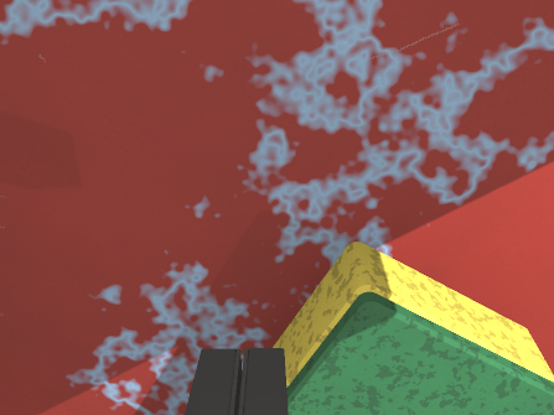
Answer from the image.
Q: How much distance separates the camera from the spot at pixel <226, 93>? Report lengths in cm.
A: 15.9 cm.
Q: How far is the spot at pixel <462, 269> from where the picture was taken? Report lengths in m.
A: 0.183 m.
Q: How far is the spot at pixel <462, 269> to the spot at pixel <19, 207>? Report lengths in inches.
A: 4.9 in.
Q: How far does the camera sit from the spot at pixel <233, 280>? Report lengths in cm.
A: 18.4 cm.
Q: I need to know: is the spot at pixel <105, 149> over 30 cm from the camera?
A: No.
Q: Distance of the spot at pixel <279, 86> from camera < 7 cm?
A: No.
